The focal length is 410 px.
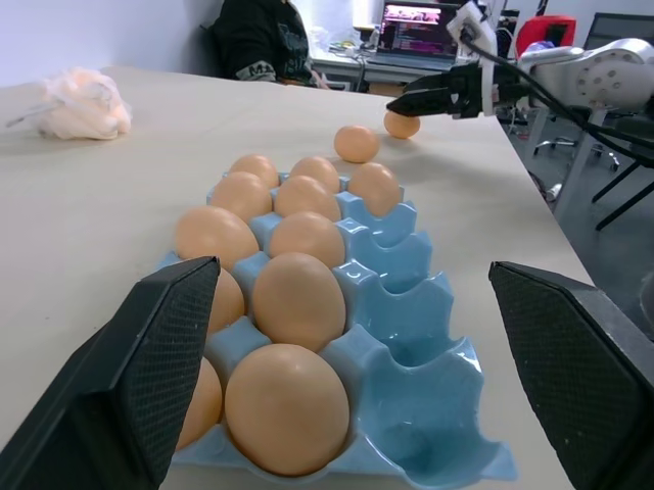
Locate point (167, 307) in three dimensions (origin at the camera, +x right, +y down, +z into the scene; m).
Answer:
(-0.028, 0.011, 0.072)

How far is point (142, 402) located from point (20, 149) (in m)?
0.48

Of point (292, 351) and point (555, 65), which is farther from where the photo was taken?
point (555, 65)

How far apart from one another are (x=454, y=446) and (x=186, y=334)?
108mm

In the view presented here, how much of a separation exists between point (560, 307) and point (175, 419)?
75 mm

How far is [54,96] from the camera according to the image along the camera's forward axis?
1.388ft

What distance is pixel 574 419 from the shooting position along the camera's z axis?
0.07 metres

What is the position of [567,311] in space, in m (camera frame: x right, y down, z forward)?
(0.044, 0.012, 0.071)

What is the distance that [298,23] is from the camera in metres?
1.13

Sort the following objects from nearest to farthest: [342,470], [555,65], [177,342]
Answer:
[177,342]
[342,470]
[555,65]

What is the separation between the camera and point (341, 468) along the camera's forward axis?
117 millimetres

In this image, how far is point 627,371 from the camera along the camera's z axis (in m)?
0.06

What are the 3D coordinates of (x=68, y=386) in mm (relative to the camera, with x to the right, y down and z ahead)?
(-36, 20, 57)

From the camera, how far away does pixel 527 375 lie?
0.09 meters

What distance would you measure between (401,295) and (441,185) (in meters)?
0.23

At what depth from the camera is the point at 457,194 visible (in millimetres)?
383

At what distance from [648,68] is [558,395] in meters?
0.42

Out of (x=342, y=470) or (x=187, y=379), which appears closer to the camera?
(x=187, y=379)

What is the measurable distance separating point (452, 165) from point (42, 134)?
46.8 cm

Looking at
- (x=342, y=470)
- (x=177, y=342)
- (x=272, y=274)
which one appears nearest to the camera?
(x=177, y=342)

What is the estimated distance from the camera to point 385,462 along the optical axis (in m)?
0.12

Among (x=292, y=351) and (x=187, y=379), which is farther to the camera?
(x=292, y=351)

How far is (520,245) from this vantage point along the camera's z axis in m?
0.31
